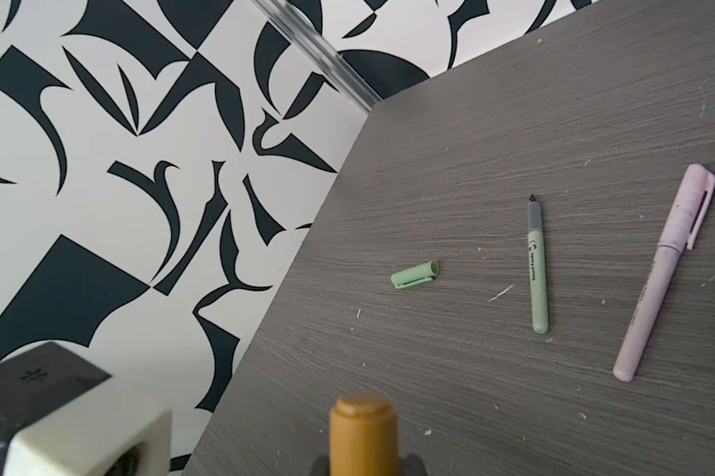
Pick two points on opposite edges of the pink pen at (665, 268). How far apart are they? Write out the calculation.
Physical span ~ 13.6 cm
Opposite edges: (623, 380), (705, 167)
Span in the image = sqrt((705 - 623)**2 + (380 - 167)**2) = 228 px
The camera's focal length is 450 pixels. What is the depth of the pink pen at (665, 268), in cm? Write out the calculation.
Depth = focal length * physical span / span in the image = 450 * 13.6 / 228 = 26.8 cm
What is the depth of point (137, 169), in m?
0.68
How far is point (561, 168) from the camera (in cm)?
39.3
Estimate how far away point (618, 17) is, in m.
0.45
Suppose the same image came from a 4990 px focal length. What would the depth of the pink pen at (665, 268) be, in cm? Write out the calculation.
Depth = focal length * physical span / span in the image = 4990 * 13.6 / 228 = 297.6 cm
